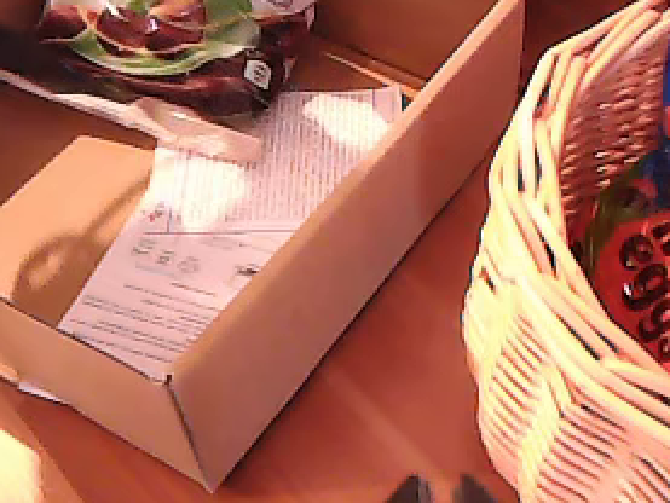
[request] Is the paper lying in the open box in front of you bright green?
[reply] No, it's white with dark print.
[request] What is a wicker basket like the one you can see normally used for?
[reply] Holding or carrying things
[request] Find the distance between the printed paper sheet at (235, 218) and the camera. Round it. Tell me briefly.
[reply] 43 centimeters.
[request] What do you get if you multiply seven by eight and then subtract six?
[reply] Seven times eight is 56, and subtracting six leaves 50.
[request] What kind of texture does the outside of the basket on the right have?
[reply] It has a woven texture made of pale, interlaced strands.
